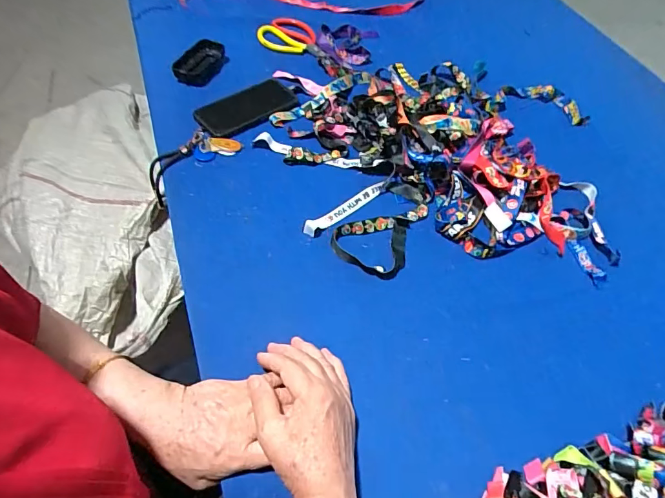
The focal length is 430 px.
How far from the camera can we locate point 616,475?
39.4cm

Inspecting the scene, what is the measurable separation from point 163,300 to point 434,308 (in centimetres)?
59.9

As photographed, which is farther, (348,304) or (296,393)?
(348,304)

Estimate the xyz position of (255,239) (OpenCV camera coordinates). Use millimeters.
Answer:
(-101, -13, 565)

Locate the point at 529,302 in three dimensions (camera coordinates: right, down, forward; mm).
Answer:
(251, 69, 545)

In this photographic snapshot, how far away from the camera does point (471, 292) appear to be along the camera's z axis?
1.778 feet

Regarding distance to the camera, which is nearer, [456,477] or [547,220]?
[456,477]

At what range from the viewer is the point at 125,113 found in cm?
127.6

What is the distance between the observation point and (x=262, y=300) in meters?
0.518

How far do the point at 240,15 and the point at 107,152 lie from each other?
0.556 meters

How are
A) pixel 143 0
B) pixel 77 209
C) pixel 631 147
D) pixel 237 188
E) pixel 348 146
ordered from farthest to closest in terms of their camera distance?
1. pixel 77 209
2. pixel 143 0
3. pixel 631 147
4. pixel 348 146
5. pixel 237 188

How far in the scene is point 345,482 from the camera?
0.360 metres

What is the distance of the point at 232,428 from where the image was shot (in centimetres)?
40.0

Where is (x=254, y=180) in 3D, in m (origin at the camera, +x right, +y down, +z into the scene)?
(-0.115, -0.100, 0.624)

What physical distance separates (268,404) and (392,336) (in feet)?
0.569

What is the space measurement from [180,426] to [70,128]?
1.186 m

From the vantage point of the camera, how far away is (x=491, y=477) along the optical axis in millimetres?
411

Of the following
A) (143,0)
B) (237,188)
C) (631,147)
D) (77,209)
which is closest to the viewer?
(237,188)

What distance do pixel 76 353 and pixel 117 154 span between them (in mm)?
886

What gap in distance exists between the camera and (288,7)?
93.4cm

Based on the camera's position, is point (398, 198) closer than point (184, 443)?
No

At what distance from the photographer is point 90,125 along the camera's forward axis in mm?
1254

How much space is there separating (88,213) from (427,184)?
0.862m
